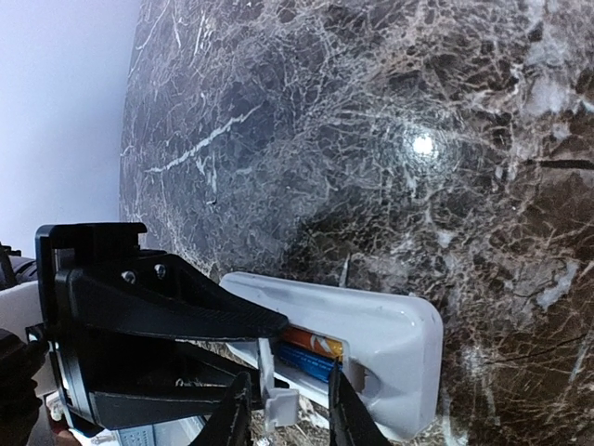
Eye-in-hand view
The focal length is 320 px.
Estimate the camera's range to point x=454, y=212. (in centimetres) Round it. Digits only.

9

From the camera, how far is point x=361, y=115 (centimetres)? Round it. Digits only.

11

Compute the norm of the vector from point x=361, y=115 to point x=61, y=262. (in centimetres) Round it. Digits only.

13

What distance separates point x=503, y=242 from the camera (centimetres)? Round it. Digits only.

7

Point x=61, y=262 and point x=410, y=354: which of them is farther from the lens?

point x=61, y=262

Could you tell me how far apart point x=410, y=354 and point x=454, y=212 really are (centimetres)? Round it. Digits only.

4

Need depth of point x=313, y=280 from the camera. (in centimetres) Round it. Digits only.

14

